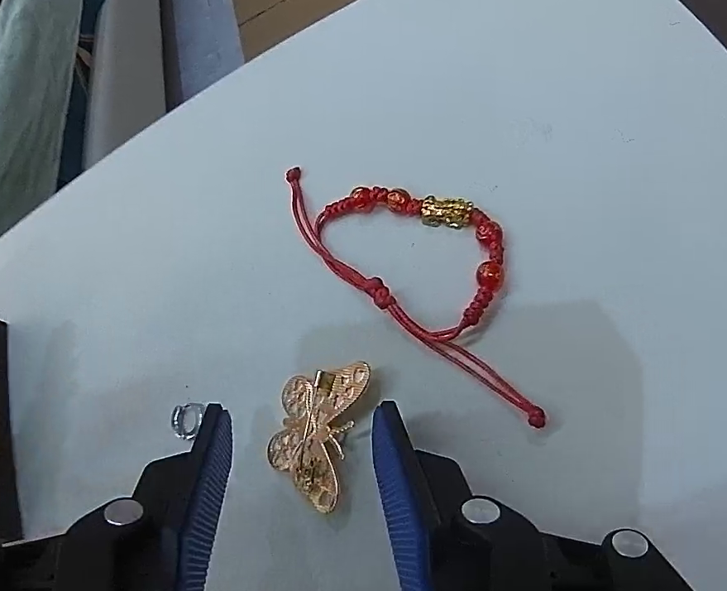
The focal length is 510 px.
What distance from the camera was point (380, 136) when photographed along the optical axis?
167mm

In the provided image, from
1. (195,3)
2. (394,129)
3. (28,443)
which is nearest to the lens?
(394,129)

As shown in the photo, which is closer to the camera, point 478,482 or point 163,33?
point 478,482

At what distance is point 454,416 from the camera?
0.428 ft

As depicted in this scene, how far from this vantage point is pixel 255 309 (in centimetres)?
16.5

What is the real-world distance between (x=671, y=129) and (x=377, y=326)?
10.9cm

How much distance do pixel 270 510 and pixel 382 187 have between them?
10.6 cm

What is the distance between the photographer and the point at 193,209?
191 mm

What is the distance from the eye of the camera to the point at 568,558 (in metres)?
0.070

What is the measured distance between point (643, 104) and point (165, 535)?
166 millimetres

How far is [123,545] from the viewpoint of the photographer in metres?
0.067

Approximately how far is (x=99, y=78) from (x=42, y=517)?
66.8cm

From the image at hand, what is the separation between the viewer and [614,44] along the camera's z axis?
141 mm

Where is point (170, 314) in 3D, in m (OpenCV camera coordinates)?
(-0.071, 0.007, 0.179)

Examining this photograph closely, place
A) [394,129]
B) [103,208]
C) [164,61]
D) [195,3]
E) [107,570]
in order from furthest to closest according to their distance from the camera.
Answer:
[195,3] → [164,61] → [103,208] → [394,129] → [107,570]

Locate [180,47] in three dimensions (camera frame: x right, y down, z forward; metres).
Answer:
(-0.414, -0.585, 1.037)

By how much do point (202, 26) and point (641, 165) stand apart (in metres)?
1.175

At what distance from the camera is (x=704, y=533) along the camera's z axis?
0.095 metres

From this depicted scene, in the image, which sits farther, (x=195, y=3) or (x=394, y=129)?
(x=195, y=3)

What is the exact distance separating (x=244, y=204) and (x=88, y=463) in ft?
0.395

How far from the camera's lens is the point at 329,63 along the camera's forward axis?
18.8cm

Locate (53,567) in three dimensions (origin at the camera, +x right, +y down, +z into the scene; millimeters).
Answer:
(-49, 45, 63)

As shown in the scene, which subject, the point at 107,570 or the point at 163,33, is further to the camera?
the point at 163,33
